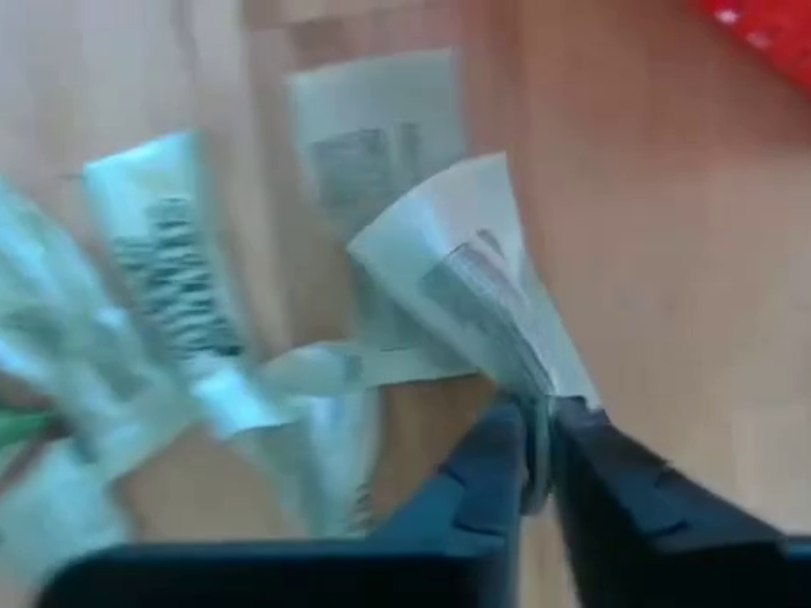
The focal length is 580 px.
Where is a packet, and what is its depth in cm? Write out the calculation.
Location: (32, 311)
Edge pixels: (9, 374), (99, 282)
Apparent size = √((99 − 9)² + (374 − 282)²) = 129 px
Actual size ≈ 2.6 cm
Distance = focal length × actual size / apparent size = 580 × 2.6 / 129 = 11.7 cm
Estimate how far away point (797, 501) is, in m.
0.12
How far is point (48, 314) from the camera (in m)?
0.11
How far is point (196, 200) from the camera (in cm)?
11.5
